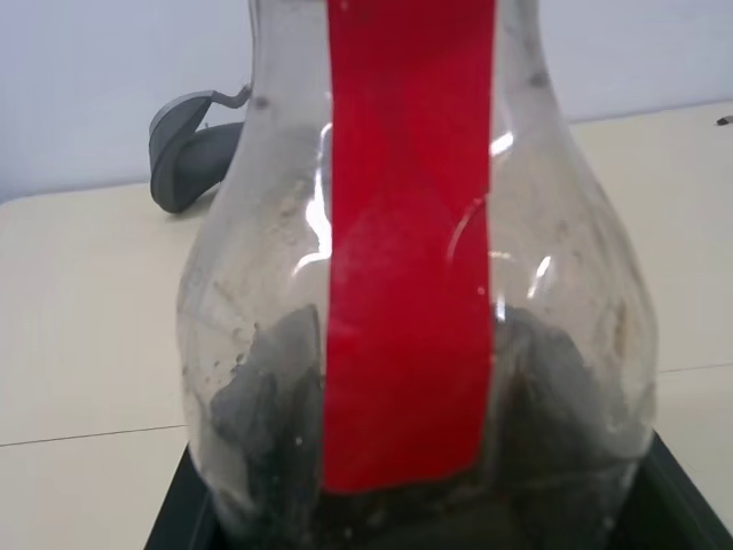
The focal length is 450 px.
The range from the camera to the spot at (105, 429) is 21.9 centimetres.
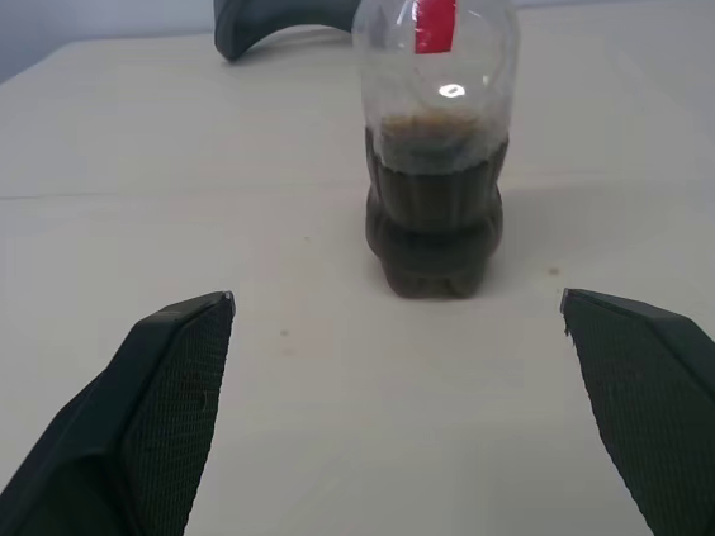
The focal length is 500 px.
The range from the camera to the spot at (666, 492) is 6.9 centimetres.
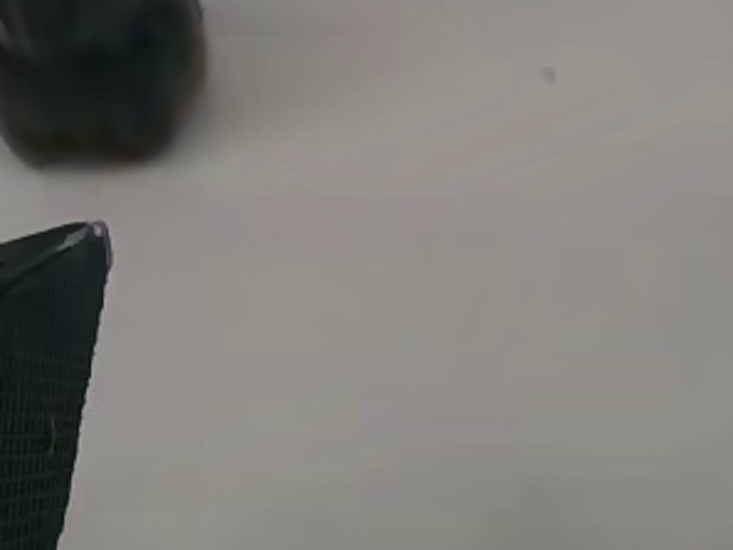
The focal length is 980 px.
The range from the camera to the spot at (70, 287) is 9.1 centimetres.
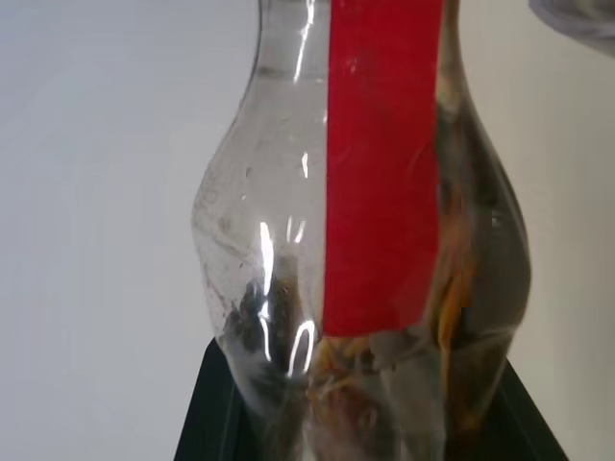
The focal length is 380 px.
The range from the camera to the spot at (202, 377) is 7.1 centimetres.
